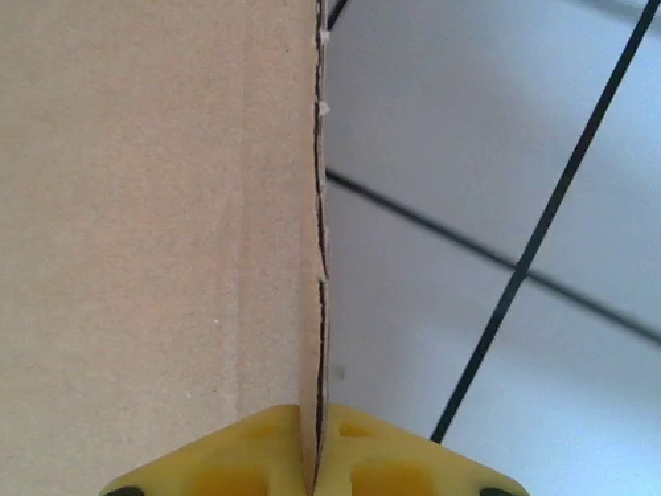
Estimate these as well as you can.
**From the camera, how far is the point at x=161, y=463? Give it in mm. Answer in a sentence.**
The point at x=161, y=463 lies at roughly 69 millimetres from the camera.

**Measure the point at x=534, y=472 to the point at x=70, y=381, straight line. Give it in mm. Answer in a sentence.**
The real-world distance between the point at x=534, y=472 and the point at x=70, y=381 is approximately 155 millimetres.

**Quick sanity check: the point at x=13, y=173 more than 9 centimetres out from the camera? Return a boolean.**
true

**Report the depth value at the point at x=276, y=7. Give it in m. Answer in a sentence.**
The point at x=276, y=7 lies at roughly 0.184 metres from the camera.

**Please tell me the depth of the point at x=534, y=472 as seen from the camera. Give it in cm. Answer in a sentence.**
The point at x=534, y=472 has a depth from the camera of 16.9 centimetres.

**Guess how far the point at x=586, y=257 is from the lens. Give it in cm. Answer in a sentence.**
The range from the camera to the point at x=586, y=257 is 17.7 centimetres.

